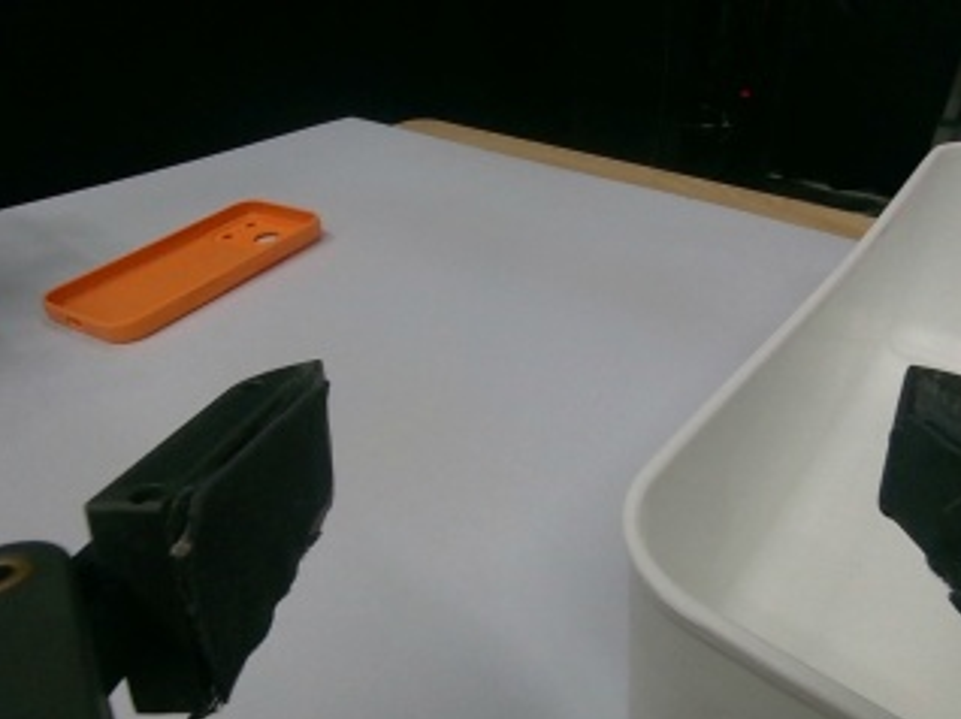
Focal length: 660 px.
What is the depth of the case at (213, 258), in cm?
38.9
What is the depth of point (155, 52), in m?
0.99
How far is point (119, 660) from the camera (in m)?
0.06
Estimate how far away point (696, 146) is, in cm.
176.3
